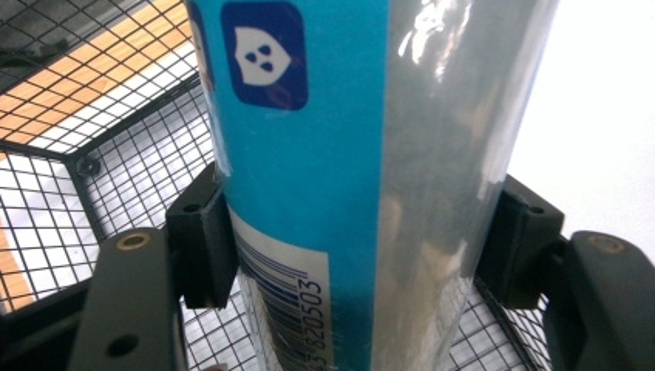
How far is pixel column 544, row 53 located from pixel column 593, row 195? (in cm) Roughly 9.4 centimetres.
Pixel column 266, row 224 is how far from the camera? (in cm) Roughly 6.6 centimetres.
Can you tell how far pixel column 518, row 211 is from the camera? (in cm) Roughly 7.4 centimetres.
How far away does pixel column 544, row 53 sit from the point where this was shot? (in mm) Roughly 212 millimetres.
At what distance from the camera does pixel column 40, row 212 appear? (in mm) Roughly 230 millimetres.
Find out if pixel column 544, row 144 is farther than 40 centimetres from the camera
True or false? False.
